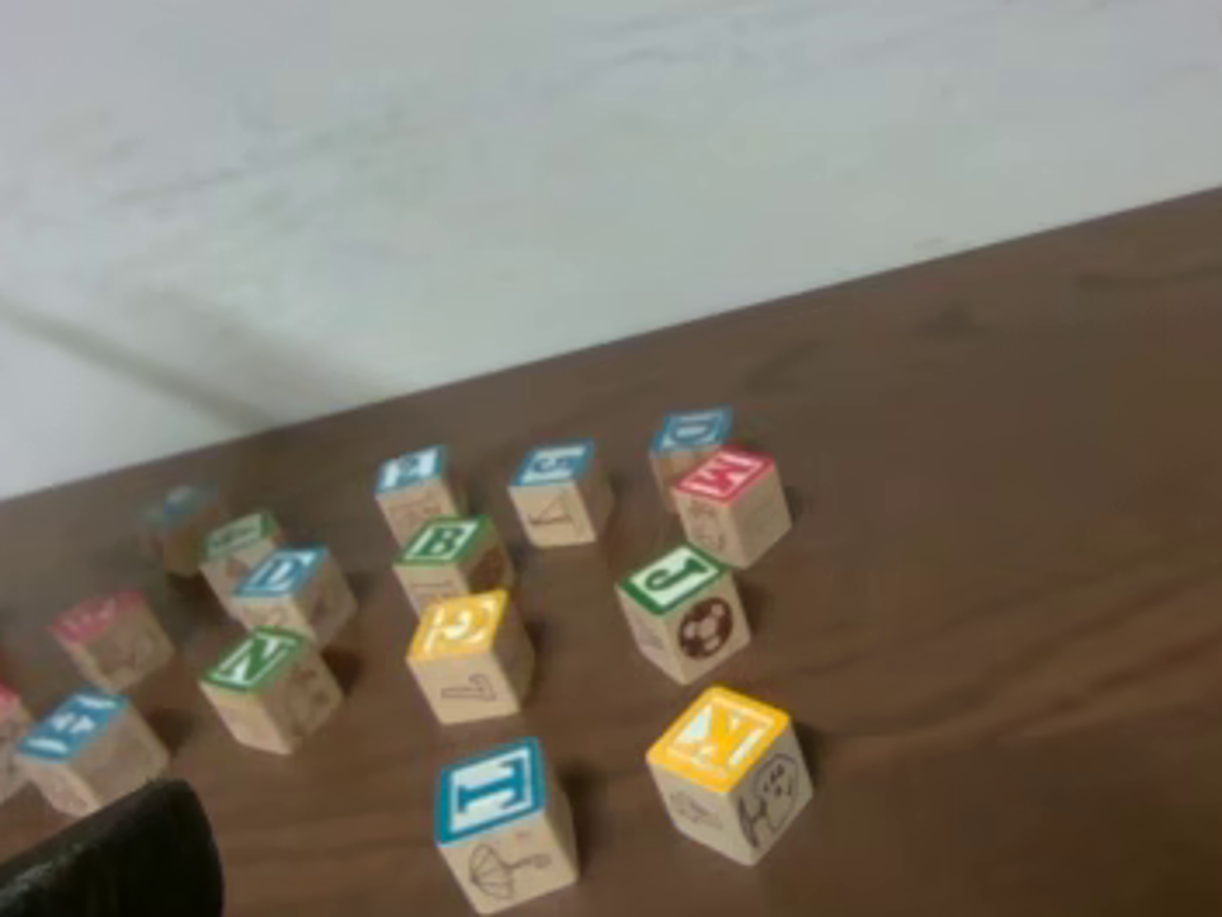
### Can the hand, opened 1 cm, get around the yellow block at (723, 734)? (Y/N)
N

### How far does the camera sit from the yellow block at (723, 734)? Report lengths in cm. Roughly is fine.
30 cm

